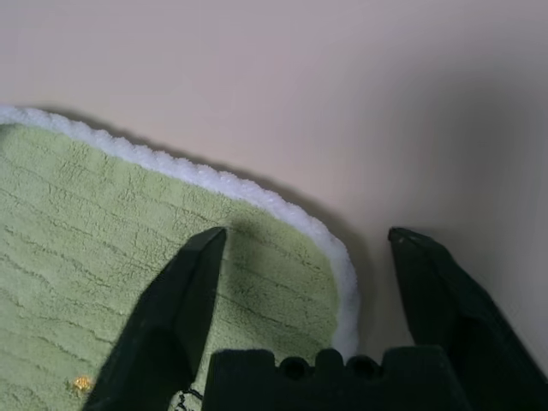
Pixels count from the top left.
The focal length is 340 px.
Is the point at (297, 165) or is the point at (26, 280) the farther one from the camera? point at (26, 280)
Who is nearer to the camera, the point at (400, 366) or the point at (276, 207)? point at (400, 366)
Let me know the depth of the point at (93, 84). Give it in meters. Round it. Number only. 0.16
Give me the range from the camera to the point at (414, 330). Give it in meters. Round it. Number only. 0.11
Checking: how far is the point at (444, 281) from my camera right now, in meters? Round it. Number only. 0.09
